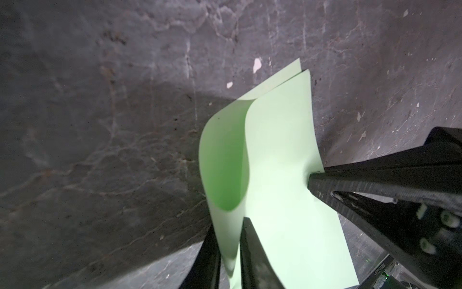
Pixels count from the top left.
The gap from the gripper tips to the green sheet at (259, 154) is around 45 mm.
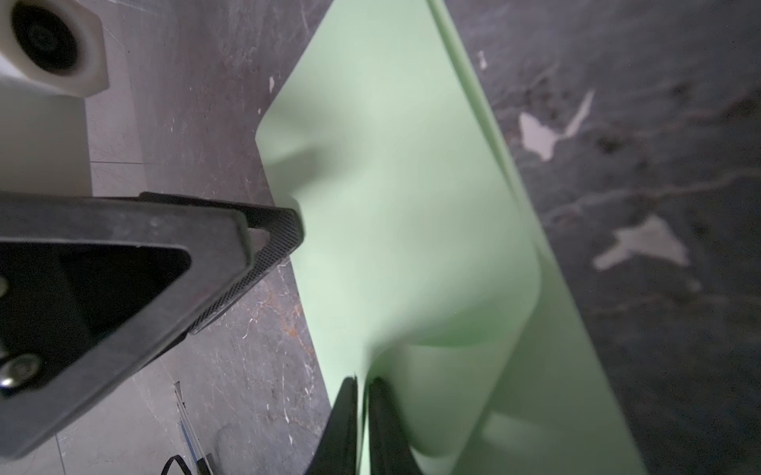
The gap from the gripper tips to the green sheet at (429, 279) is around 49 mm.
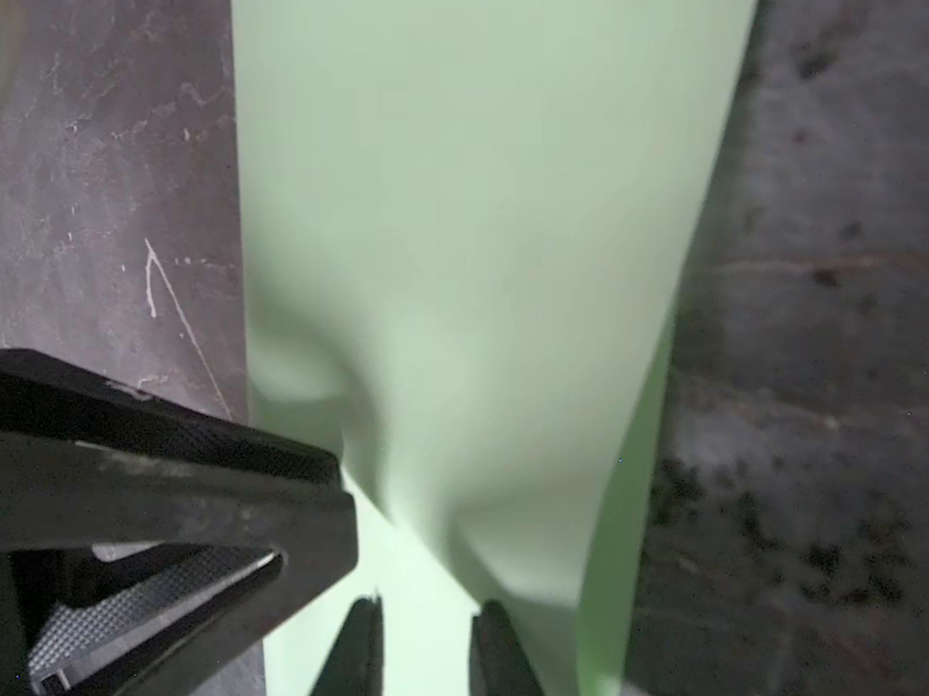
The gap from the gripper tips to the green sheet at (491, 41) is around 88 mm.
